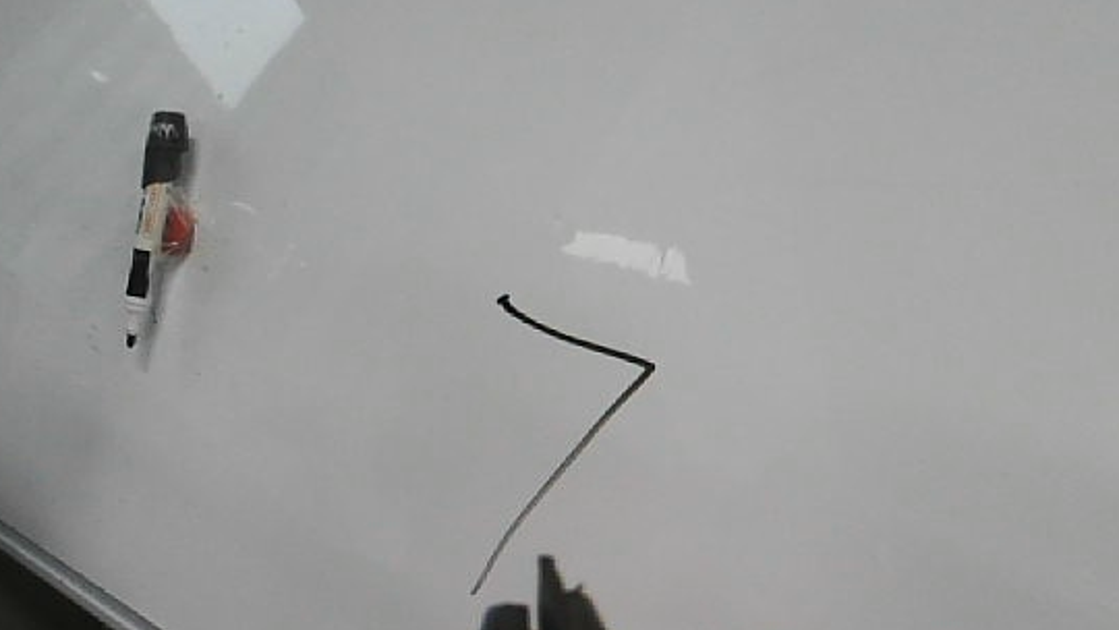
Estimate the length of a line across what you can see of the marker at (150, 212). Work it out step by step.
Actual size ≈ 12.5 cm
Edge pixels: (126, 316), (174, 112)
Apparent size = √((174 - 126)² + (316 - 112)²) = 210 px
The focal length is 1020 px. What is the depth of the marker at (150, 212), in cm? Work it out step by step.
Depth = focal length × actual size / apparent size = 1020 × 12.5 / 210 = 60.7 cm
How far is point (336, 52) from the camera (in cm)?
55.8
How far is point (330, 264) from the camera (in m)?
0.554
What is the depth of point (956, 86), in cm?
37.6
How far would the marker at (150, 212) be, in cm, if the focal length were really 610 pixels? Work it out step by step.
Depth = focal length × actual size / apparent size = 610 × 12.5 / 210 = 36.3 cm
